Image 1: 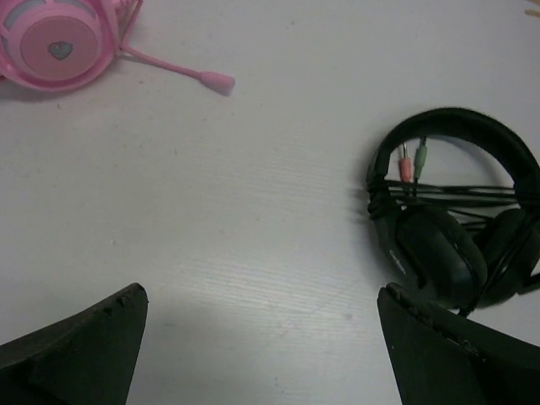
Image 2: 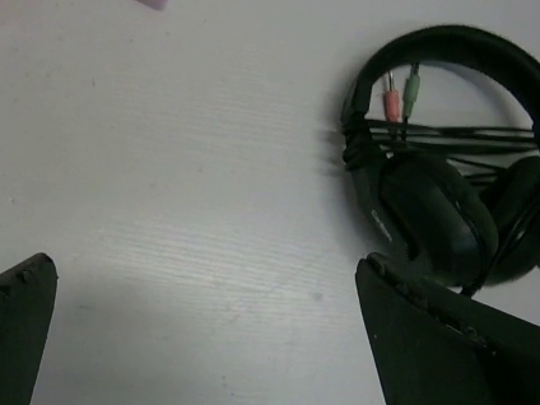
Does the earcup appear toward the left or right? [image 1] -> Right.
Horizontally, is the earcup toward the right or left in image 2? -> Right.
